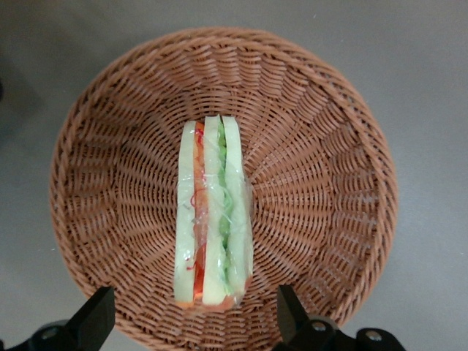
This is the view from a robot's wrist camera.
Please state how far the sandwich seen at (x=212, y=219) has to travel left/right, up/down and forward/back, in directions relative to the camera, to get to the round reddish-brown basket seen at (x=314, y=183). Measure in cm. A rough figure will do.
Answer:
9 cm right, then 2 cm up, then 8 cm forward
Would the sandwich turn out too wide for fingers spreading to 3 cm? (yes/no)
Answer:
yes
